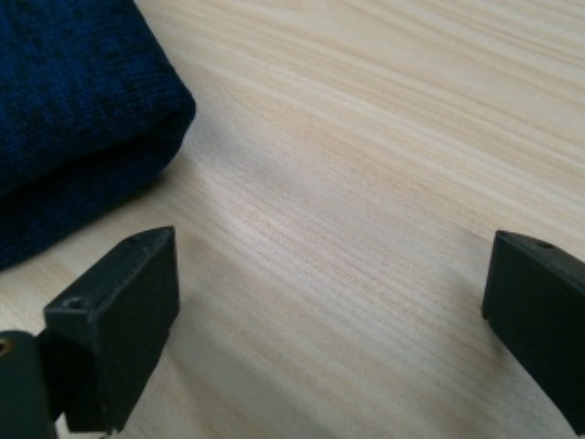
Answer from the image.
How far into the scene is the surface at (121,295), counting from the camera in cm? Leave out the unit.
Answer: 6.5
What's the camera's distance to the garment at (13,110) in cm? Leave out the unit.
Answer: 10.4
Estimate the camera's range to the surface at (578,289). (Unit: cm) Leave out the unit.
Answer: 6.4
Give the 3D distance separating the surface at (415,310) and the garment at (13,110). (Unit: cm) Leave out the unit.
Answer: 11.9
